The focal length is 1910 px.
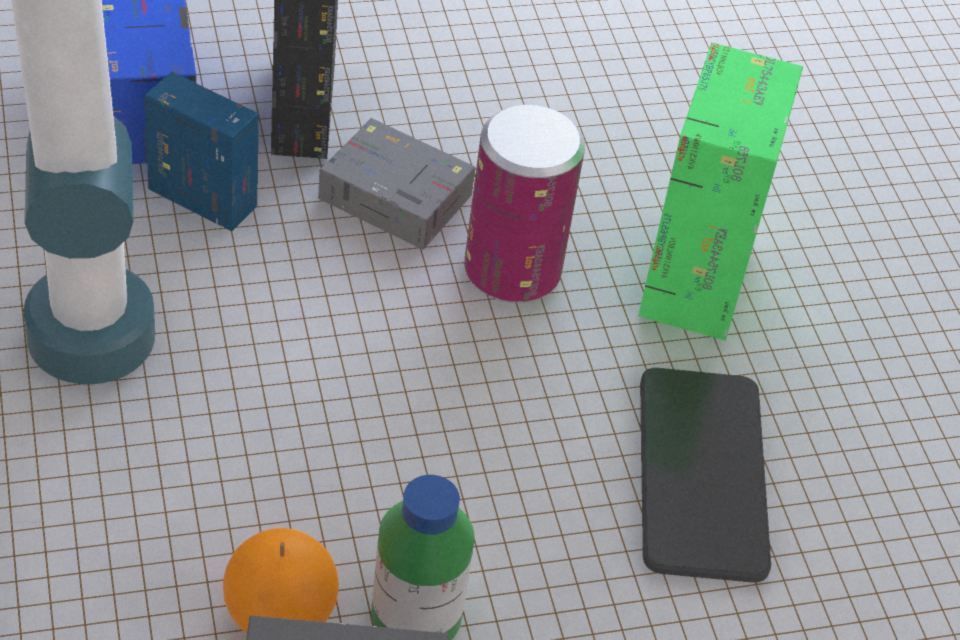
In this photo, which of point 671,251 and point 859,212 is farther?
point 859,212

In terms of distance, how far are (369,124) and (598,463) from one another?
307mm

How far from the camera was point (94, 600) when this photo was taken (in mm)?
1078

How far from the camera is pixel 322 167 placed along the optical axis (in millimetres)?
1293

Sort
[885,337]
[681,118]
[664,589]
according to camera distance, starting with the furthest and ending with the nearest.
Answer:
1. [681,118]
2. [885,337]
3. [664,589]

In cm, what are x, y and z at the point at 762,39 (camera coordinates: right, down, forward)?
(21.9, -21.7, 147.9)

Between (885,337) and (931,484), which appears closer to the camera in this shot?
(931,484)

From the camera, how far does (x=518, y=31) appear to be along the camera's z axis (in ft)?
4.778

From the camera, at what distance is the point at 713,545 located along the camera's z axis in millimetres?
1136

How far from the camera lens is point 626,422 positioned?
1.204m

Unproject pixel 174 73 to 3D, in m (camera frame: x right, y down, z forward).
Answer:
(-0.201, -0.162, 1.256)

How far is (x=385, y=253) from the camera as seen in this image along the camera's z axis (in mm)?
1284

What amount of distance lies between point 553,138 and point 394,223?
146 millimetres

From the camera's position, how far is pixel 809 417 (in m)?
1.222

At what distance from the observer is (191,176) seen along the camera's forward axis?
126.7 cm

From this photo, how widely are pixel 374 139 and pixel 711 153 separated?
27.0 cm

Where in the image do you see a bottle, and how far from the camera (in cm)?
(423, 559), 101.6 cm

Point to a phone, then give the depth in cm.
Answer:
(703, 476), 117.0 cm

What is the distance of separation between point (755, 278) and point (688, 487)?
0.200 metres
